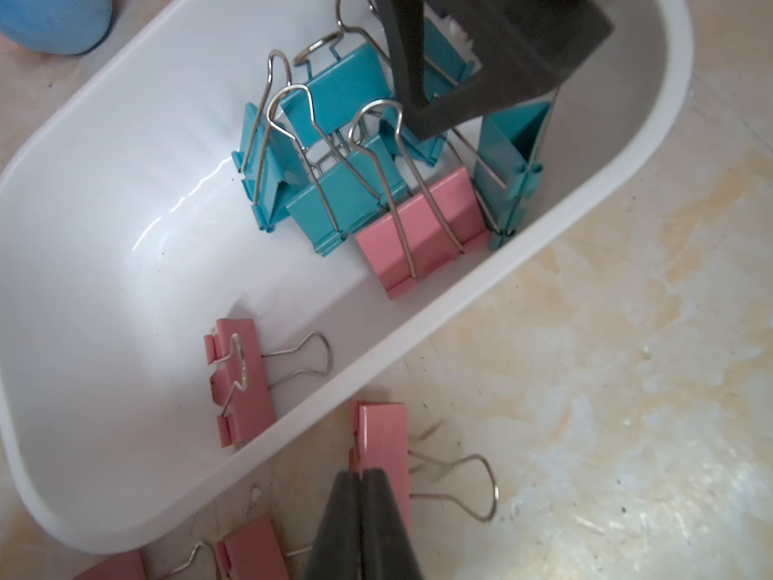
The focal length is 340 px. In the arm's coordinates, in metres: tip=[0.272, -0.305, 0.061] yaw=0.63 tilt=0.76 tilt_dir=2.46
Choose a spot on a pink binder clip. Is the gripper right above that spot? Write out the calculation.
Pink binder clip: at (239, 379)
Spot straight below the gripper: (387, 458)
Gap right in the image ≈ -0.064 m
Gap up in the image ≈ 0.031 m
Image right, in the arm's axes = (cos(yaw), sin(yaw)) = (cos(0.63), sin(0.63)) = (0.808, 0.589)
Image up, in the arm's axes = (-sin(yaw), cos(yaw)) = (-0.589, 0.808)
Move = gap right × image right + gap up × image up = -0.064 × (0.808, 0.589) + 0.031 × (-0.589, 0.808) = (-0.070, -0.013) m
New position = tip + move = (0.272, -0.305) + (-0.070, -0.013) = (0.202, -0.318) m
Distance to move = √((-0.070)² + (-0.013)²) = 0.071 m
Lined up (within 0.02 m)? 0.071 ≥ 0.02, so no
